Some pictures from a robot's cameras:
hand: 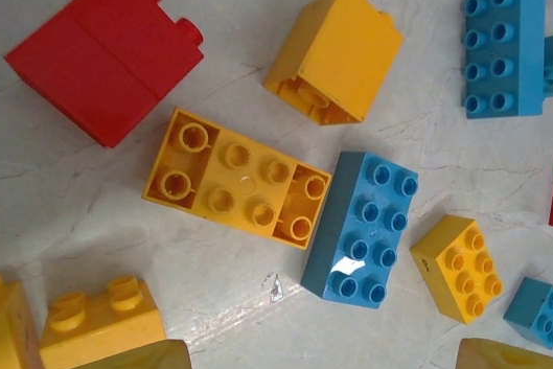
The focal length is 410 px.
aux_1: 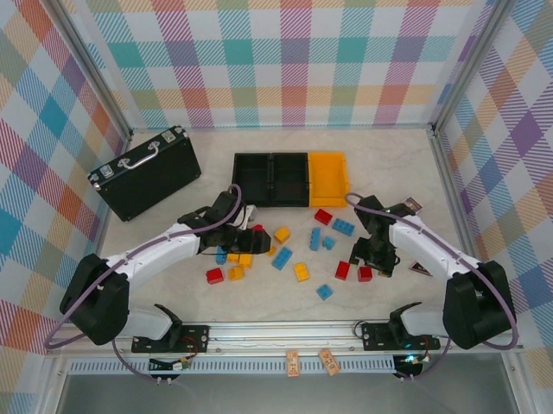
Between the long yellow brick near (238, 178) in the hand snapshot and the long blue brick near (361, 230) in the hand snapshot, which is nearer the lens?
the long yellow brick
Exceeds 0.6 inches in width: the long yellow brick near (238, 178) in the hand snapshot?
yep
